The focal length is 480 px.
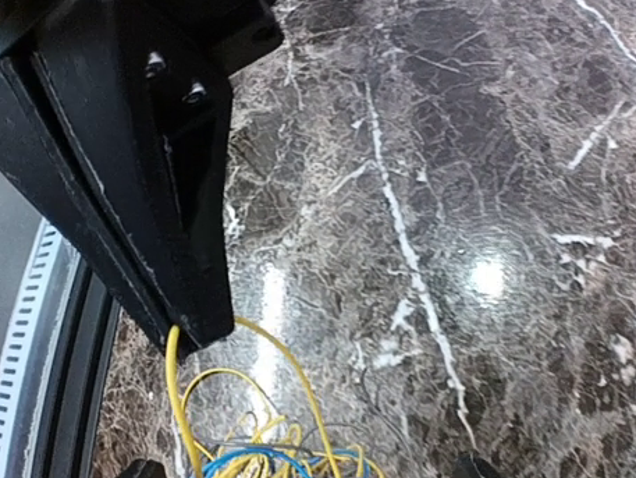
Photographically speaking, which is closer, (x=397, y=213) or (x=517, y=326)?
(x=517, y=326)

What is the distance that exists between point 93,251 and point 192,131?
0.157ft

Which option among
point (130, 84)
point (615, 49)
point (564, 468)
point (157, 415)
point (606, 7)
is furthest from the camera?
point (606, 7)

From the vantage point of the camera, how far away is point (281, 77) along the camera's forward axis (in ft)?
1.332

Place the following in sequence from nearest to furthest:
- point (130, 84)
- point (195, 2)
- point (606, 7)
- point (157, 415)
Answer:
point (130, 84), point (195, 2), point (157, 415), point (606, 7)

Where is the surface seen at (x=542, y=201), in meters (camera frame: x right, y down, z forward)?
(0.142, -0.024, 0.280)

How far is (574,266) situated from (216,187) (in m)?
0.223

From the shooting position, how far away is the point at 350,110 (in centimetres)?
36.2

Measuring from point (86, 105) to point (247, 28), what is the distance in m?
0.057

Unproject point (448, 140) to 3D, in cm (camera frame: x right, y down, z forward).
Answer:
(9.2, -6.9, 32.3)

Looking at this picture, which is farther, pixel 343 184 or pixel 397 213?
pixel 343 184

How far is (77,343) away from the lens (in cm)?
32.5

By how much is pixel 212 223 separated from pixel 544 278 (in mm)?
212

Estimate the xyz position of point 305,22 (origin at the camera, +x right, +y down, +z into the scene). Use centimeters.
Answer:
(-1.2, -21.3, 44.0)

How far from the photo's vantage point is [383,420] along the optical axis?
0.244 m

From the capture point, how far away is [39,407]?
0.302m

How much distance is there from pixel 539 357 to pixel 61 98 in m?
0.248

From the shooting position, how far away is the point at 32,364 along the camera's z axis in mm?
323

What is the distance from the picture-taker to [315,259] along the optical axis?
0.306m

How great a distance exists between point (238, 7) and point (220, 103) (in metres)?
0.028

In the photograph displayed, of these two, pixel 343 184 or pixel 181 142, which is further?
pixel 343 184

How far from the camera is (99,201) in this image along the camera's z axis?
3.65 inches

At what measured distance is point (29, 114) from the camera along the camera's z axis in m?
0.086
